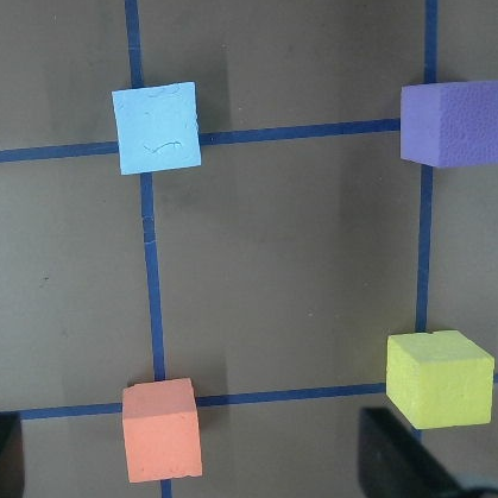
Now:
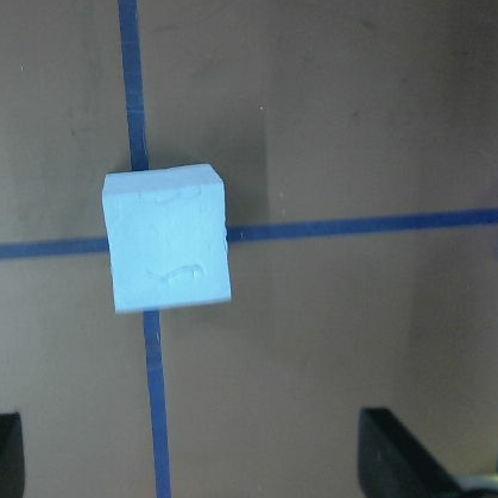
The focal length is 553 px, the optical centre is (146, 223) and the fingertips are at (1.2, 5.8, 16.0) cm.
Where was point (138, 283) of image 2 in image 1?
[137, 154]
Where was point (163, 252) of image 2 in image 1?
[154, 132]
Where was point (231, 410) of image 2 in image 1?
[208, 277]
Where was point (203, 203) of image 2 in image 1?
[181, 96]
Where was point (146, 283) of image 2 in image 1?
[143, 154]
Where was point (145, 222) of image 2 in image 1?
[142, 110]
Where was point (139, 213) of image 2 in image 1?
[137, 103]
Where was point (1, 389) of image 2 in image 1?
[35, 262]
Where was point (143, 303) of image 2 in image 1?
[141, 169]
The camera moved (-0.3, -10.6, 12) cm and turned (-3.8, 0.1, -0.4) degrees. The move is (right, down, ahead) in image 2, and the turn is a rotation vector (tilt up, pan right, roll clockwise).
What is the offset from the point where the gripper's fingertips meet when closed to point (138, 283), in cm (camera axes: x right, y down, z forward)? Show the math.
Match in image 1: (137, 154)
Lens distortion: small
Without the rotation = (137, 154) rotated by (3.8, -0.1, 0.4) degrees = (137, 116)
Shift in y = 116 - 283 = -167 px
Pixels from centre = 116 - 223 = -107 px
Depth = (focal length * move down - pixels from centre * move ahead) / shift = (553 * (-10.6) - (-107) * 12) / (-167) = (-5861.8 - (-1284)) / (-167) = -4577.8 / (-167) = 27.4 cm
Right of the camera = (x - centre x) * depth / focal length = (138 - 146) * 27.4 / 553 = -0.4 cm
Down from the camera = (y - centre y) * depth / focal length = (283 - 223) * 27.4 / 553 = 3.0 cm
From the fingertips = (right, down, depth) - fingertips = (-0.4, 3.0, 27.4) - (1.2, 5.8, 16.0) = (-1.6, -2.8, 11.4) cm
If I closed now, would that point be between the fingertips? no
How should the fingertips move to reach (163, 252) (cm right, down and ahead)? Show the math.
Match in image 1: (154, 132)
Lens distortion: small
Without the rotation = (154, 132) rotated by (3.8, -0.1, 0.4) degrees = (154, 94)
Shift in y = 94 - 252 = -158 px
Pixels from centre = 94 - 223 = -129 px
Depth = (focal length * move down - pixels from centre * move ahead) / shift = (553 * (-10.6) - (-129) * 12) / (-158) = (-5861.8 - (-1548)) / (-158) = -4313.8 / (-158) = 27.3 cm
Right of the camera = (x - centre x) * depth / focal length = (163 - 146) * 27.3 / 553 = 0.8 cm
Down from the camera = (y - centre y) * depth / focal length = (252 - 223) * 27.3 / 553 = 1.4 cm
From the fingertips = (right, down, depth) - fingertips = (0.8, 1.4, 27.3) - (1.2, 5.8, 16.0) = (-0.4, -4.4, 11.3) cm
If I closed now, would that point be between the fingertips? no
